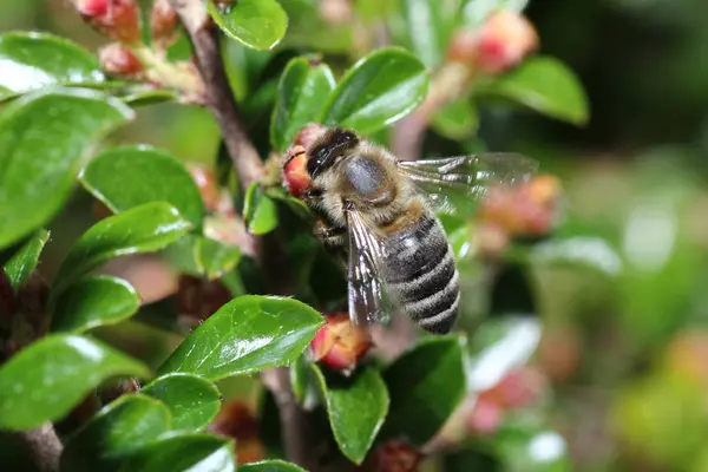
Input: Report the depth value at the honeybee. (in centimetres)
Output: Around 9 centimetres
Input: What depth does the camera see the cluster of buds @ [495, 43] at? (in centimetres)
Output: Around 10 centimetres
